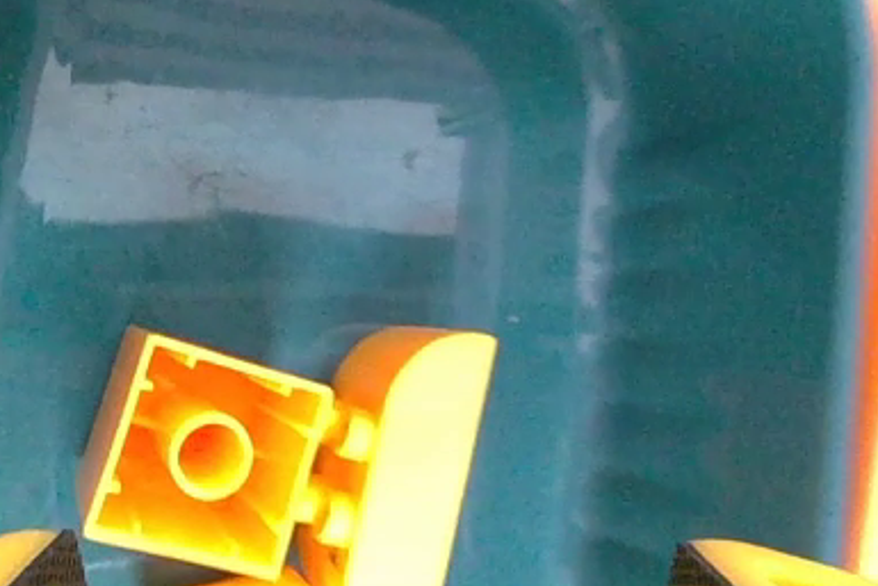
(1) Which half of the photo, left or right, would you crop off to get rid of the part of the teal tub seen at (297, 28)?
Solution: Left.
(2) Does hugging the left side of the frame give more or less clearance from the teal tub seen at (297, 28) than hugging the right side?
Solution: Less.
